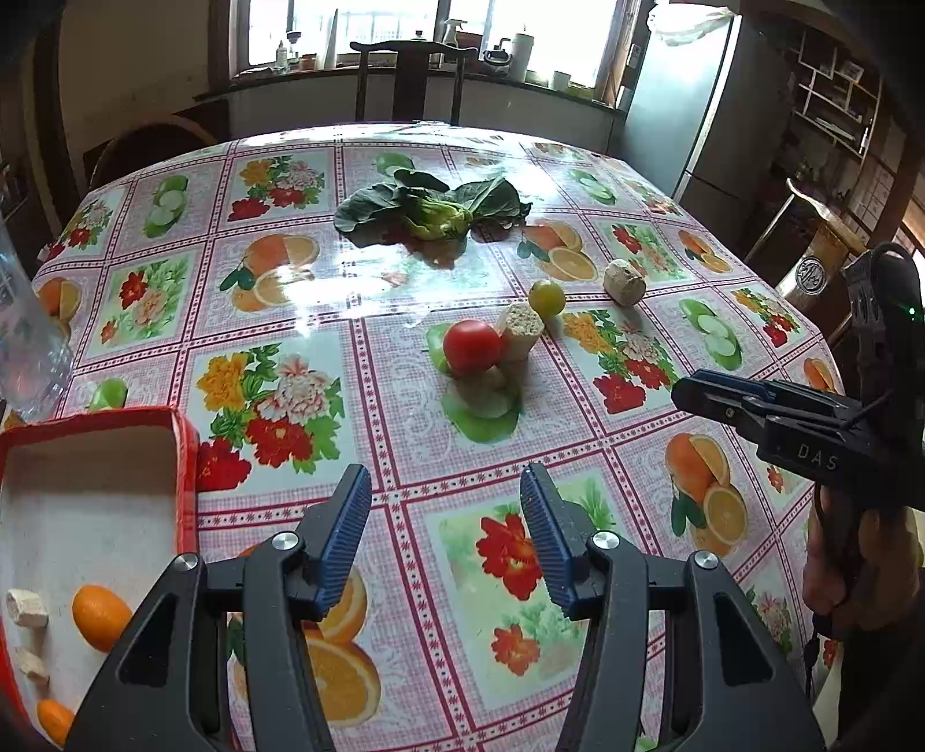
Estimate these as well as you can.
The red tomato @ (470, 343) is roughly 3.2 centimeters across.
